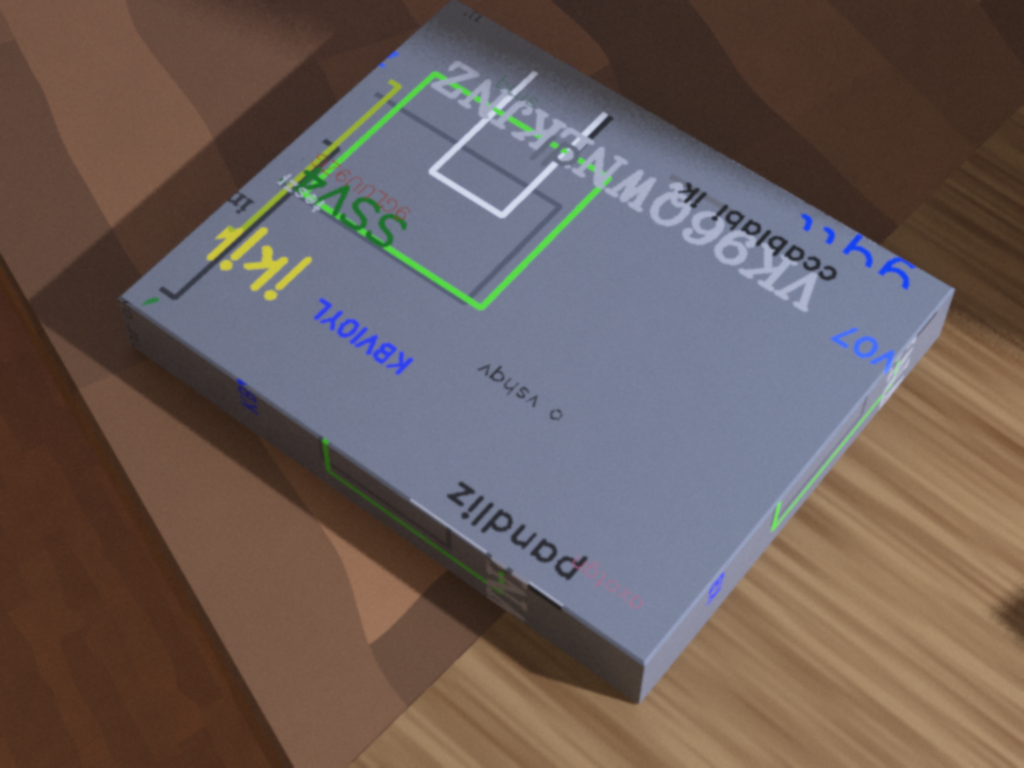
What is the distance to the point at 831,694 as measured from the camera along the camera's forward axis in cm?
51.0

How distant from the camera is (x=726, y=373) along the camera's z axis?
53.7 centimetres

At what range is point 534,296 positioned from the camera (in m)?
0.55

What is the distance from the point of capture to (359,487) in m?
0.53

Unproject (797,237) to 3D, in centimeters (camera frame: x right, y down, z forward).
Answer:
(8.2, -4.2, 56.3)

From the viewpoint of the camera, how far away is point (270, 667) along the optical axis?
1.685 feet

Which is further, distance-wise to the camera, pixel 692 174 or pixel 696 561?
pixel 692 174

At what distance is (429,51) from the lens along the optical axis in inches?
23.70

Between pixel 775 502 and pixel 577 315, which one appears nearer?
pixel 775 502

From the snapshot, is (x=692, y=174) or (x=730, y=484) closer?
(x=730, y=484)

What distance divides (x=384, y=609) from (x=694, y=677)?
0.08 m

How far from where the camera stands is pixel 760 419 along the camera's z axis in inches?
20.80

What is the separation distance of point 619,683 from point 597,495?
4.9cm

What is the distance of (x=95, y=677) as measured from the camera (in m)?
1.38

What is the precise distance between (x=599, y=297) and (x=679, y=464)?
0.191 ft

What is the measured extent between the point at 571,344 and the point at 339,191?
0.282 feet

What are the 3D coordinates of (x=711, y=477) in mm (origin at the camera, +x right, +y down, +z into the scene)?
(53, 25, 518)
